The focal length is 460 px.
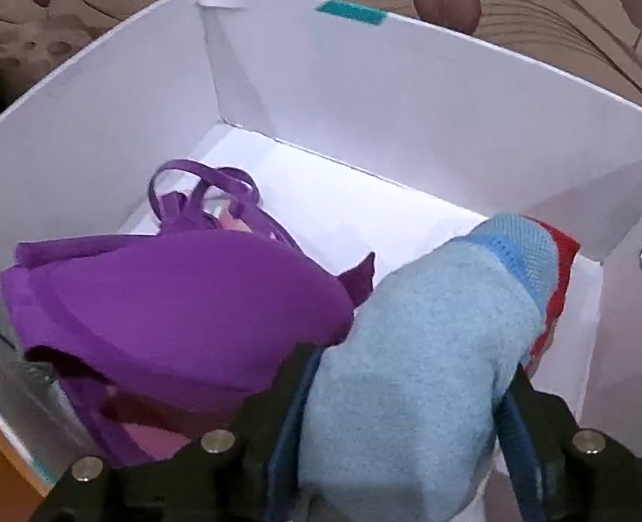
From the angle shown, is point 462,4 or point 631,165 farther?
point 462,4

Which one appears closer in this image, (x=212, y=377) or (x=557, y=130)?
(x=212, y=377)

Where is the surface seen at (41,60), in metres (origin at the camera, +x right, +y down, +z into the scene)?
(-0.467, -0.303, 0.584)

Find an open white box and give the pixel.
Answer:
(63, 136)

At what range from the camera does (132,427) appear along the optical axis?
15.7cm

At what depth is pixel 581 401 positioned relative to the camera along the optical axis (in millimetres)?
197

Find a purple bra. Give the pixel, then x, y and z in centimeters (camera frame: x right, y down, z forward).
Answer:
[174,306], at (-4.6, 1.4, 13.6)

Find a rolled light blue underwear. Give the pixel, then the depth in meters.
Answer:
(433, 351), 0.094 meters

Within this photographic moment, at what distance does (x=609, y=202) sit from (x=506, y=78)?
3.55 inches

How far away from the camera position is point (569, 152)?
0.661ft

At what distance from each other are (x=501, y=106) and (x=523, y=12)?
0.137 meters

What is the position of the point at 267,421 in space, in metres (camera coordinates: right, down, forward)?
(-0.012, 0.033, 0.090)

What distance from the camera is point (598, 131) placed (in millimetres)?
183

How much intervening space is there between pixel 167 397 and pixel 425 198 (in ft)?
0.684

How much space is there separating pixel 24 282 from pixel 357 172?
215 millimetres

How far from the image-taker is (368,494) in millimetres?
86

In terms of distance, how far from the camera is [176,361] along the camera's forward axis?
0.413ft

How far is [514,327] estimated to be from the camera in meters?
0.097

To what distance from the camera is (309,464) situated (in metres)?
0.090
